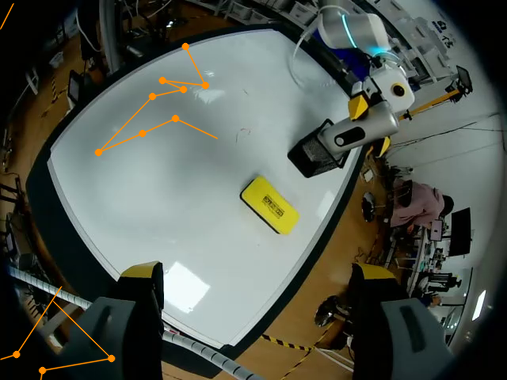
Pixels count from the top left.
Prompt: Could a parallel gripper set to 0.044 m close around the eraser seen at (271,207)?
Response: no

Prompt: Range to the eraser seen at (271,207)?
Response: Around 0.283 m.

